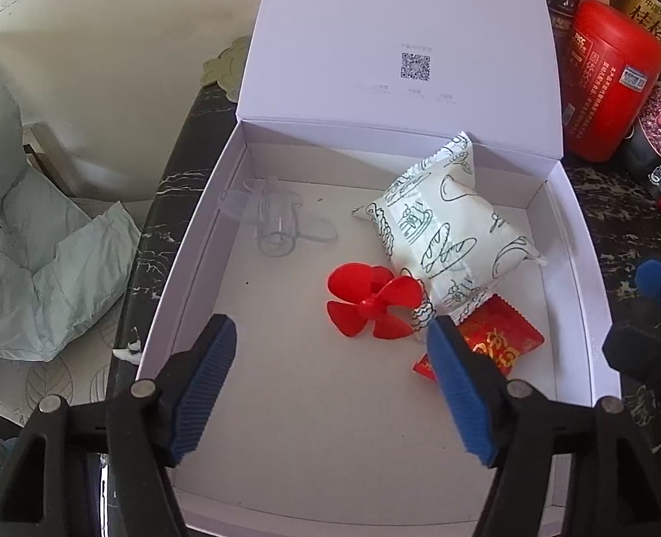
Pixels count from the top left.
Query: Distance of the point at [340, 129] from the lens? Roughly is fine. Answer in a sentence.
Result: The photo places the point at [340, 129] at a depth of 203 mm.
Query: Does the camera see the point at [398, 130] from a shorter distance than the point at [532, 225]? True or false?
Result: True
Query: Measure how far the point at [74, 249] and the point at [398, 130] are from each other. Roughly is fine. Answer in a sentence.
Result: A string stretched from the point at [74, 249] to the point at [398, 130] would measure 532 mm.
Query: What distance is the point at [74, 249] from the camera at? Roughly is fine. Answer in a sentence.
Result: The camera sees the point at [74, 249] at a depth of 455 mm.
